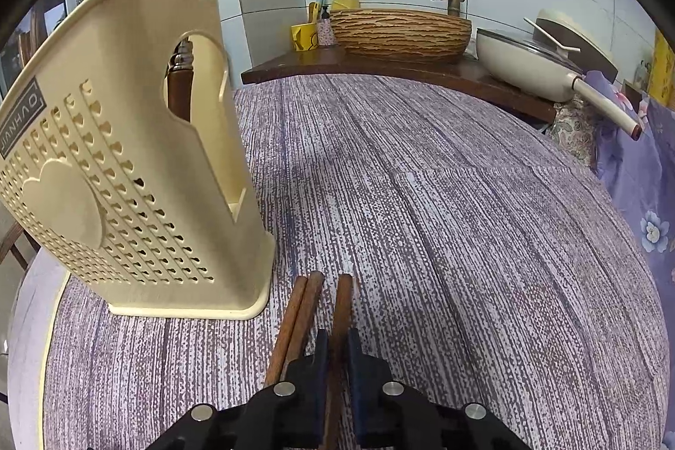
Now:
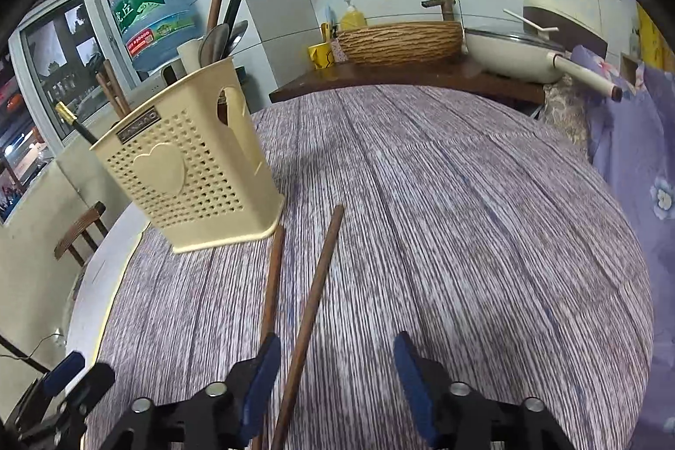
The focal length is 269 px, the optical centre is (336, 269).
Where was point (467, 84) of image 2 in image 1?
[480, 90]
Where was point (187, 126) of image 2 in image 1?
[92, 121]
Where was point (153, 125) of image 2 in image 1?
[36, 122]
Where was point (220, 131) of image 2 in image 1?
[171, 135]
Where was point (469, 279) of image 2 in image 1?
[548, 399]
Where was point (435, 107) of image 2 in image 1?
[459, 116]
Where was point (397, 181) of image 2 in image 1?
[447, 230]
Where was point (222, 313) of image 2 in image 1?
out of view
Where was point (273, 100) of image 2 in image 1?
[246, 81]
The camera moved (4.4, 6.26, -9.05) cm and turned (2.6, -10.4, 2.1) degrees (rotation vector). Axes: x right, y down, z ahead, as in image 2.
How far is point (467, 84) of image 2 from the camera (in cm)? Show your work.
Match in image 1: (480, 90)
Lens distortion: too large to triangulate
Depth by eye ≈ 46.3 cm
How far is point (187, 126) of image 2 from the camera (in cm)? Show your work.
Match in image 1: (92, 121)
Lens distortion: too large to triangulate
Depth by eye ≈ 14.4 cm
